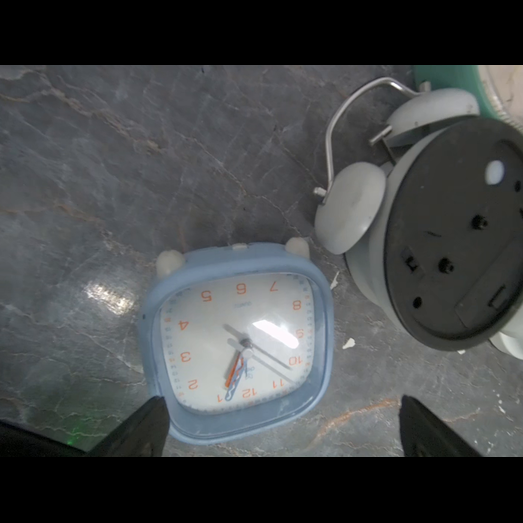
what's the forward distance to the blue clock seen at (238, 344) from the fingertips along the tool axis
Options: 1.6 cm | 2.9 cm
2.9 cm
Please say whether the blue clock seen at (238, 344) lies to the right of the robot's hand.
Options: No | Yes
No
